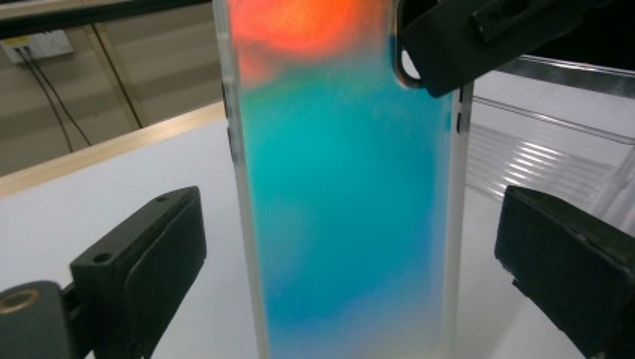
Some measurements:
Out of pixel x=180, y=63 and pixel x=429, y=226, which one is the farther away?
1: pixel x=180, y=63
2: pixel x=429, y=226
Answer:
1
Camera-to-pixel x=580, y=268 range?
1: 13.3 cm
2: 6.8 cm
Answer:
2
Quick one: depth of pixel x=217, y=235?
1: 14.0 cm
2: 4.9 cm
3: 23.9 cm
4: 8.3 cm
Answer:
3
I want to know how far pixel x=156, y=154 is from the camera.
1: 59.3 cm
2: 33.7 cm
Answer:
2
